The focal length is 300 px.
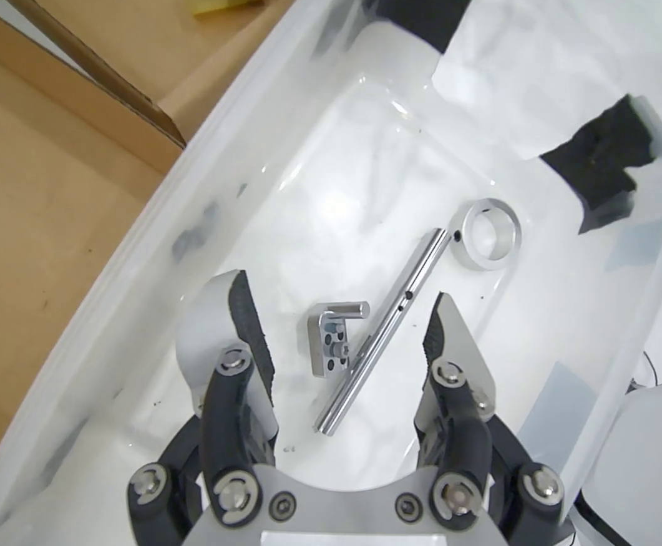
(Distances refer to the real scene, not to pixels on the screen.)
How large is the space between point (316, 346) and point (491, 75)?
0.770 ft

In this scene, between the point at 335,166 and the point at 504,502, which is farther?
the point at 335,166

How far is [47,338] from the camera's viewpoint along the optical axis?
0.497 feet

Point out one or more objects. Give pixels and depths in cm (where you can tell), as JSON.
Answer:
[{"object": "angled bracket", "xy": [330, 344], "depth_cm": 17.6}, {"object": "rod", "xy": [386, 330], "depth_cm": 19.4}, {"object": "ring", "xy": [490, 234]}]

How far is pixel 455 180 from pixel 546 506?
0.197 meters

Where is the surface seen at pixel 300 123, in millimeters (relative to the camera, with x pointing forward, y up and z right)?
(179, 86, -18)

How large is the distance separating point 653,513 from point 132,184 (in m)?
0.451

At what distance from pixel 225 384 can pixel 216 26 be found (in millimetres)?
203

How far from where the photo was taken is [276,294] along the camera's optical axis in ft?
0.588

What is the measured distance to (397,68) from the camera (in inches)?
8.03

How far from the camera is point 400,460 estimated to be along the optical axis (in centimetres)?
19.5

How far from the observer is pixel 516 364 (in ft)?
0.723

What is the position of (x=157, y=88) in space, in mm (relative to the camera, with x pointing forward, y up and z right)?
(171, 102, -96)

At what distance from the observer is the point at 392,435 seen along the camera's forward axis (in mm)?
194

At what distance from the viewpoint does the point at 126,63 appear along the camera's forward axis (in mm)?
168

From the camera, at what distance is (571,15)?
0.246m

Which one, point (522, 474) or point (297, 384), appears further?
point (297, 384)

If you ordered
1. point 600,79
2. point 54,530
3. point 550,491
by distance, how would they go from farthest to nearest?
1. point 600,79
2. point 54,530
3. point 550,491
